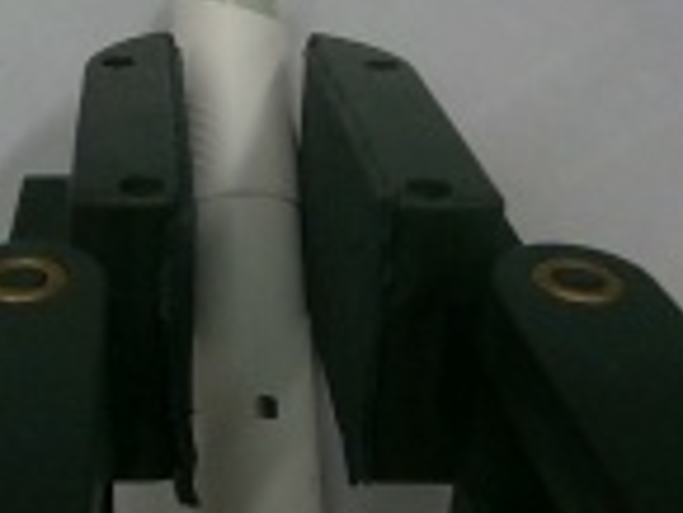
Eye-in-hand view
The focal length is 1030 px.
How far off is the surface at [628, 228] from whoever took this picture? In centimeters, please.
About 12 cm
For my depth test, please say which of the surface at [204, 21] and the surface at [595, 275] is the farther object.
The surface at [204, 21]
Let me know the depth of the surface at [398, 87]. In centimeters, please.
About 9 cm
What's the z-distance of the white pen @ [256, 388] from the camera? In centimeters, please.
About 9 cm
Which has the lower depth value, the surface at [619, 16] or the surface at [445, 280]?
The surface at [445, 280]
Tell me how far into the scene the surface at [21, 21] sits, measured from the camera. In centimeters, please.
About 11 cm
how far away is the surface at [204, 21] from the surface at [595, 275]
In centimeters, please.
About 4 cm
